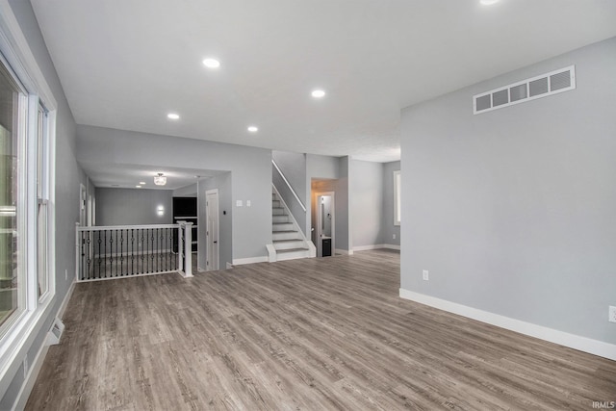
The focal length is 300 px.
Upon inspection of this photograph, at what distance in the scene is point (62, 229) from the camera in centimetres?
363

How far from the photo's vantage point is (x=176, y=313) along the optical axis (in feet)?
12.3

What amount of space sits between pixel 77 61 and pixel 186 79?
1016 mm

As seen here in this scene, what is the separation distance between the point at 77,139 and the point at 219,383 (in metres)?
5.16

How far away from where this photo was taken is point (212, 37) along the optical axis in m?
2.57

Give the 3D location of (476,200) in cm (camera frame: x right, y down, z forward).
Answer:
(199, -6, 347)

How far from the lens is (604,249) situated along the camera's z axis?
257 cm

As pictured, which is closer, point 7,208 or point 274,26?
point 7,208

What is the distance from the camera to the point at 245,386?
218 cm

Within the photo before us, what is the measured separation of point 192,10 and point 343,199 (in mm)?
6914

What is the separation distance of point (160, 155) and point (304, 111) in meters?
3.25

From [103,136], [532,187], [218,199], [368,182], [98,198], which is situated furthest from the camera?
[98,198]

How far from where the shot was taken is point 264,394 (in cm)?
208

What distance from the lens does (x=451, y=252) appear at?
3709mm

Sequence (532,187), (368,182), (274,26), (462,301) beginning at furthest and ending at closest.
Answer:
1. (368,182)
2. (462,301)
3. (532,187)
4. (274,26)

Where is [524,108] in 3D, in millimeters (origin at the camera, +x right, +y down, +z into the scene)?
(2257, -1015, 3082)

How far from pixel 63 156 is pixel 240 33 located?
2.89 meters

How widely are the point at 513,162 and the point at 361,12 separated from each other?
2244mm

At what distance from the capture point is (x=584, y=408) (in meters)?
1.92

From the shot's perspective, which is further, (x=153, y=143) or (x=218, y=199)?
(x=218, y=199)

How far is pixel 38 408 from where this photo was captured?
76.5 inches

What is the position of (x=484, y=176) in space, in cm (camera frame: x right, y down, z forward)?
(204, -33, 340)

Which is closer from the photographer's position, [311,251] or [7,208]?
[7,208]
